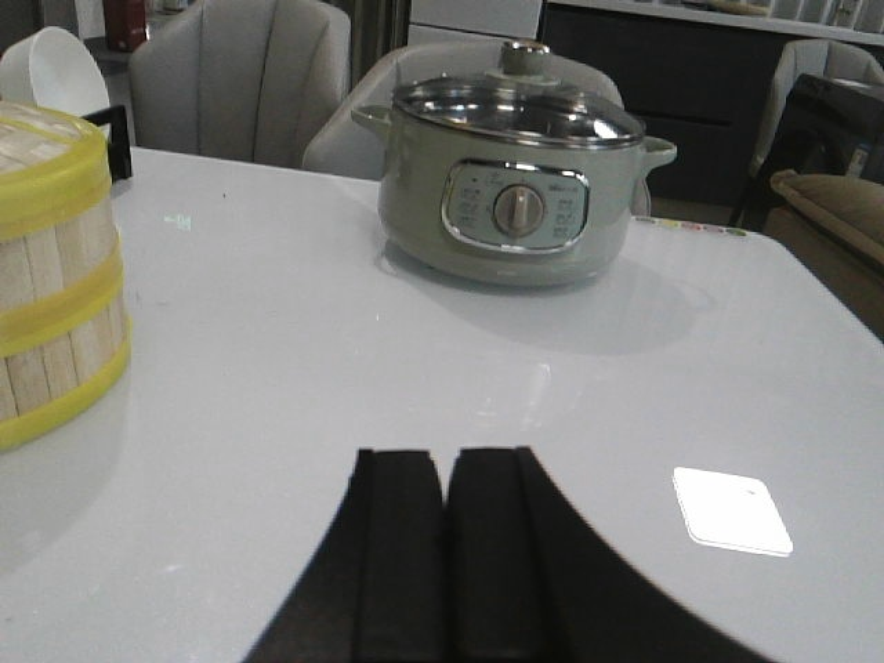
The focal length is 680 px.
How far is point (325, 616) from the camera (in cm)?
7.6
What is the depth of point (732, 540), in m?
0.366
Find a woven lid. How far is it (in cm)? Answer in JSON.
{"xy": [53, 152], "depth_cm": 36.9}
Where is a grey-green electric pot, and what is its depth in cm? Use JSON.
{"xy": [514, 169], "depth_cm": 54.3}
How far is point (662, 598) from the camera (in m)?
0.078
